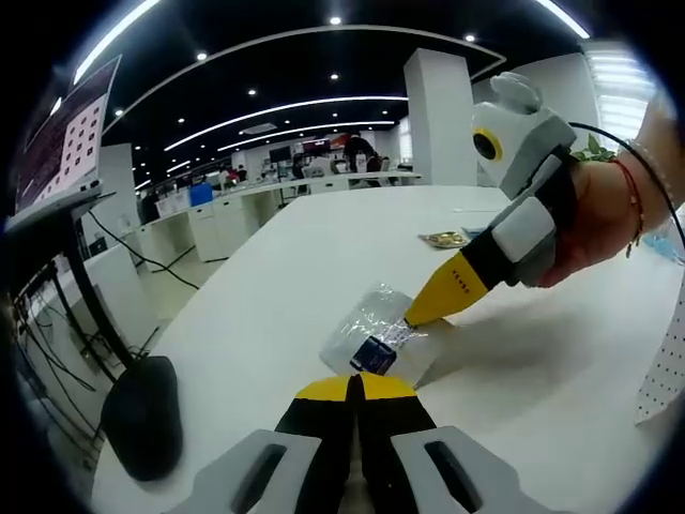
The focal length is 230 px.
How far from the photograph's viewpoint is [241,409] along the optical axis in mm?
102

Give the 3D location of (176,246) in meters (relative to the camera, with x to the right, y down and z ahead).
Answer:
(-2.757, -0.388, 2.732)

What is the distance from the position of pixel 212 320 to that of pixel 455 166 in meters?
2.96

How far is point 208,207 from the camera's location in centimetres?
223.7

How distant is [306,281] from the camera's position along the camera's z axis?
0.777 ft

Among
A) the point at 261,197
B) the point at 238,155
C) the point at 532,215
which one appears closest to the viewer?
the point at 532,215

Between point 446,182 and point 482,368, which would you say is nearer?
point 482,368

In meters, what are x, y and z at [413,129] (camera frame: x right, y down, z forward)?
(0.848, -1.983, 2.620)

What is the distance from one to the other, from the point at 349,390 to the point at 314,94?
4972mm

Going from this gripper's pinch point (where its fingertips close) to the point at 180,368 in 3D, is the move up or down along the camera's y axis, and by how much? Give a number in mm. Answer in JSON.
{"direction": "down", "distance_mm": 24}

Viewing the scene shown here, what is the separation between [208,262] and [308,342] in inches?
117.42

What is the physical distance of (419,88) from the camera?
2089 mm

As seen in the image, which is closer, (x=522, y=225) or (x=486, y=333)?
(x=522, y=225)

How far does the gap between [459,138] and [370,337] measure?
301.5cm

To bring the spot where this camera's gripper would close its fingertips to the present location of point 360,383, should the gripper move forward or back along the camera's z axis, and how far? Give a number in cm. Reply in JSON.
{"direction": "back", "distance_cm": 3.0}

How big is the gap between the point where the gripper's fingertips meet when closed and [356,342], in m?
0.01

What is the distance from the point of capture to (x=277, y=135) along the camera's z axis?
4.77 meters

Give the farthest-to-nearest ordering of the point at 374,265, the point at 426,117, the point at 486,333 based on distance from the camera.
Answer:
the point at 426,117
the point at 374,265
the point at 486,333

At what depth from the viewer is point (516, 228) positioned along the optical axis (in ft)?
0.28

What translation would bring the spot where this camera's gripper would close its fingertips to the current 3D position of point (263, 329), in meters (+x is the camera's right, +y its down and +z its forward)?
(-0.069, -0.004, 0.044)

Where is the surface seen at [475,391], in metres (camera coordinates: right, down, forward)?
(0.069, 0.067, 0.101)

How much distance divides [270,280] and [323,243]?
119 millimetres

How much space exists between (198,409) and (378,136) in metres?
6.14

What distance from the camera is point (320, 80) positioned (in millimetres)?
2900

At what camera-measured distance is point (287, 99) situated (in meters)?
3.44

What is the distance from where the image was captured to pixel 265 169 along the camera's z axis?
508.8 centimetres

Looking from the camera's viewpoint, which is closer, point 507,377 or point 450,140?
point 507,377
